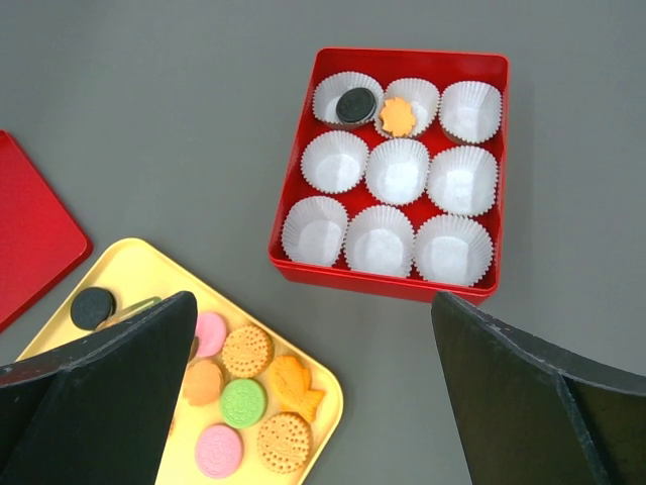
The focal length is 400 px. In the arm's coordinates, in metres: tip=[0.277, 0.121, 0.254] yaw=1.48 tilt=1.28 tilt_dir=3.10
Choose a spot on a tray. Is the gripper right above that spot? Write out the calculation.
Tray: at (329, 395)
Spot straight below the gripper: (353, 368)
Gap right in the picture ≈ -0.022 m
Gap up in the picture ≈ -0.024 m
Picture right, in the arm's axes = (cos(yaw), sin(yaw)) = (cos(1.48), sin(1.48)) = (0.091, 0.996)
Picture up, in the arm's axes = (-sin(yaw), cos(yaw)) = (-0.996, 0.091)
Move = gap right × picture right + gap up × picture up = -0.022 × (0.091, 0.996) + (-0.024) × (-0.996, 0.091) = (0.022, -0.024) m
New position = tip + move = (0.277, 0.121) + (0.022, -0.024) = (0.299, 0.097) m
Distance to move = √(0.022² + (-0.024)²) = 0.033 m
Lined up (within 0.02 m)? 0.033 ≥ 0.02, so no
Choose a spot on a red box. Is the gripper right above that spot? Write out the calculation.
Red box: at (385, 280)
Spot straight below the gripper: (353, 368)
Gap right in the picture ≈ 0.032 m
Gap up in the picture ≈ 0.066 m
Picture right, in the arm's axes = (cos(yaw), sin(yaw)) = (cos(1.48), sin(1.48)) = (0.091, 0.996)
Picture up, in the arm's axes = (-sin(yaw), cos(yaw)) = (-0.996, 0.091)
Move = gap right × picture right + gap up × picture up = 0.032 × (0.091, 0.996) + 0.066 × (-0.996, 0.091) = (-0.063, 0.038) m
New position = tip + move = (0.277, 0.121) + (-0.063, 0.038) = (0.214, 0.159) m
Distance to move = √((-0.063)² + 0.038²) = 0.074 m
Lined up (within 0.02 m)? 0.074 ≥ 0.02, so no
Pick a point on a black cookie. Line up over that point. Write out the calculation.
Black cookie: at (355, 103)
Spot straight below the gripper: (353, 368)
Gap right in the picture ≈ 0.011 m
Gap up in the picture ≈ 0.284 m
Picture right, in the arm's axes = (cos(yaw), sin(yaw)) = (cos(1.48), sin(1.48)) = (0.091, 0.996)
Picture up, in the arm's axes = (-sin(yaw), cos(yaw)) = (-0.996, 0.091)
Move = gap right × picture right + gap up × picture up = 0.011 × (0.091, 0.996) + 0.284 × (-0.996, 0.091) = (-0.282, 0.037) m
New position = tip + move = (0.277, 0.121) + (-0.282, 0.037) = (-0.005, 0.158) m
Distance to move = √((-0.282)² + 0.037²) = 0.284 m
Already lined up (within 0.02 m)? 0.284 ≥ 0.02, so no
